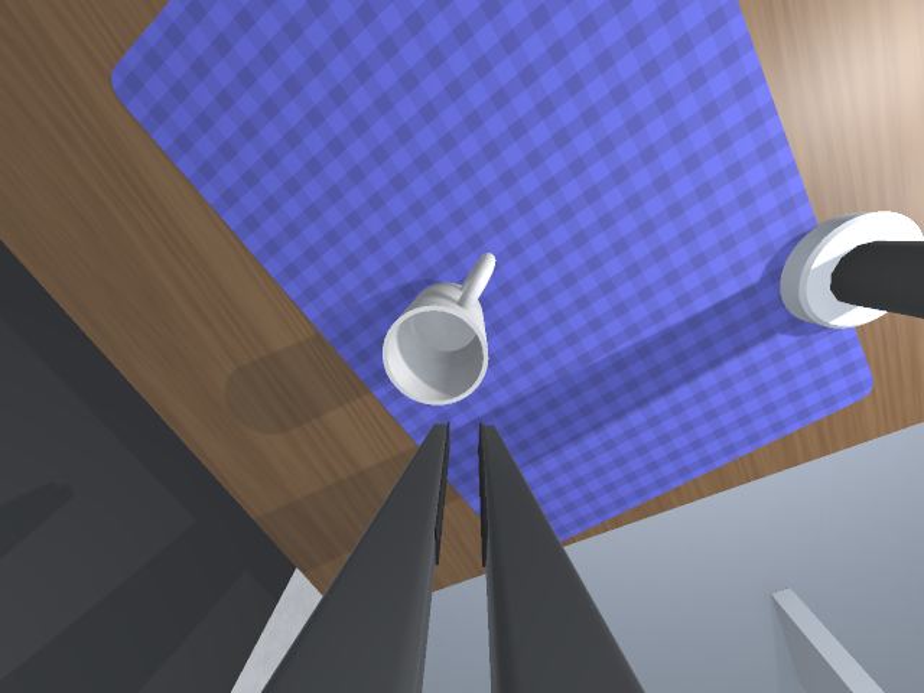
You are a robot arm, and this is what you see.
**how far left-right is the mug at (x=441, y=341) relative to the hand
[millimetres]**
Left: 24 mm.

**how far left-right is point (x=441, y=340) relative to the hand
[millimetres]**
Left: 24 mm.

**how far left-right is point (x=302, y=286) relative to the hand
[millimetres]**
Left: 147 mm.

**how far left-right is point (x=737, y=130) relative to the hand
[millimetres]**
Right: 199 mm.

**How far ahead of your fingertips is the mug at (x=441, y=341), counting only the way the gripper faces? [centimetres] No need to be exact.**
19 cm.

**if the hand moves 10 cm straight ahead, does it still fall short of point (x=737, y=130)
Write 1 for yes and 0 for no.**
1

